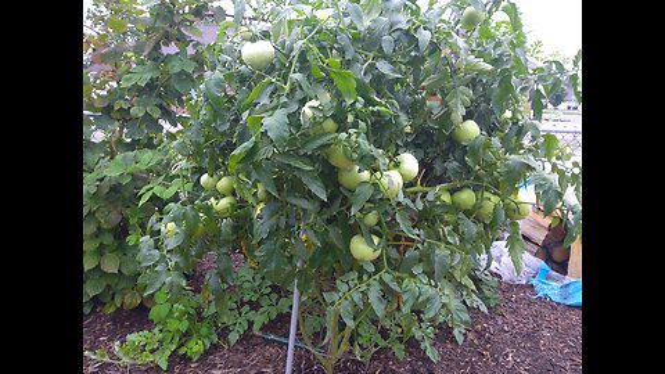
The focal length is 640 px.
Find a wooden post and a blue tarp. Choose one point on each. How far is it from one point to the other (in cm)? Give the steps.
Wooden post: at (575, 259), depth ≈ 222.9 cm
Blue tarp: at (557, 288), depth ≈ 208.4 cm
Gap across the image ≈ 13.8 cm
Depth gap = 222.9 − 208.4 = 14.5 cm
Total distance = √(gap across the image² + depth gap²) = √(13.8² + 14.5²) = 20.0 cm
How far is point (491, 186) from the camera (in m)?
1.22
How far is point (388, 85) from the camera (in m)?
1.21
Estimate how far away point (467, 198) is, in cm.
121.7
